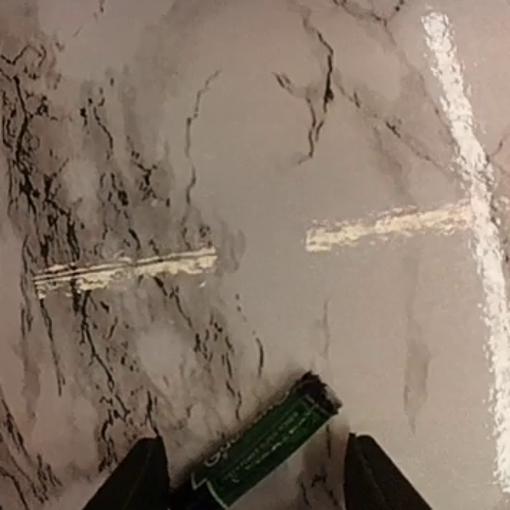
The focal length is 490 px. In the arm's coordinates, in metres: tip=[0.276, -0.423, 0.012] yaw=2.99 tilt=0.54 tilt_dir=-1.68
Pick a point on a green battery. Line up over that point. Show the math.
Green battery: pixel (255, 454)
Going straight down, the gripper lands at: (255, 460)
Offset right in the image ≈ 0.000 m
Offset up in the image ≈ 0.004 m
Image right, in the arm's axes = (cos(yaw), sin(yaw)) = (cos(2.99), sin(2.99)) = (-0.989, 0.151)
Image up, in the arm's axes = (-sin(yaw), cos(yaw)) = (-0.151, -0.989)
Move = offset right × image right + offset up × image up = 0.000 × (-0.989, 0.151) + 0.004 × (-0.151, -0.989) = (-0.001, -0.004) m
New position = tip + move = (0.276, -0.423) + (-0.001, -0.004) = (0.275, -0.427) m
Length of the move = √((-0.001)² + (-0.004)²) = 0.004 m
Lined up before moving (within 0.02 m)? 0.004 < 0.02, so yes
